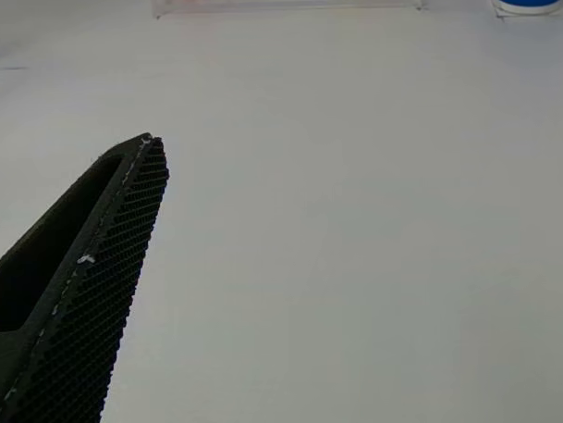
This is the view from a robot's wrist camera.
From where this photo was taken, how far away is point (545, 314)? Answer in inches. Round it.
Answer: 10
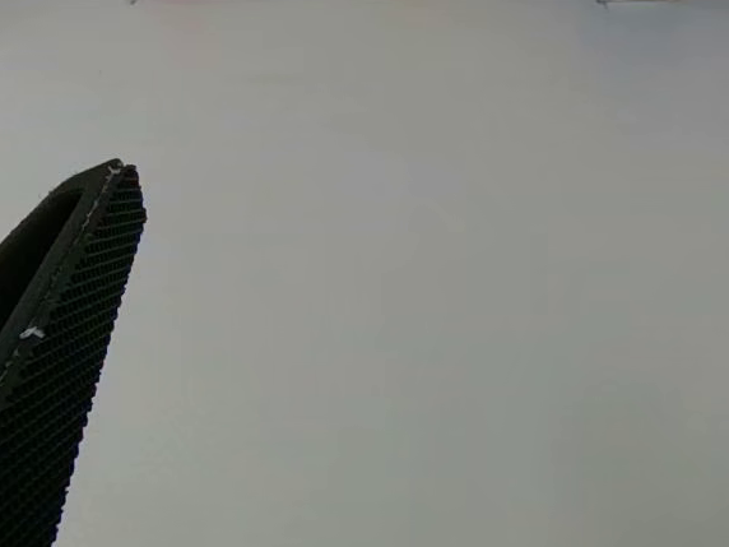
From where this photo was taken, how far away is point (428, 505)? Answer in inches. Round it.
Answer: 10
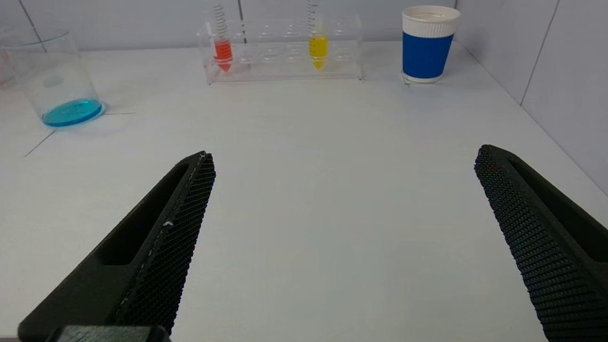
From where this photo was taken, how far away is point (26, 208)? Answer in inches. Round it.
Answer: 13
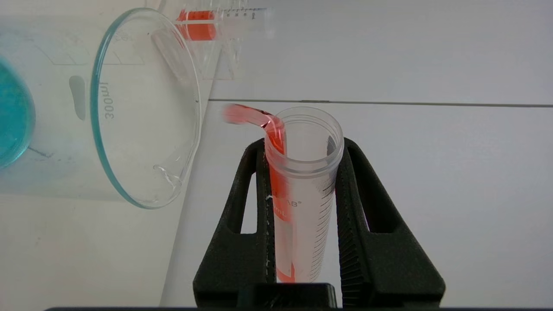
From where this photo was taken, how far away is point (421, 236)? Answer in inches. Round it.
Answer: 14
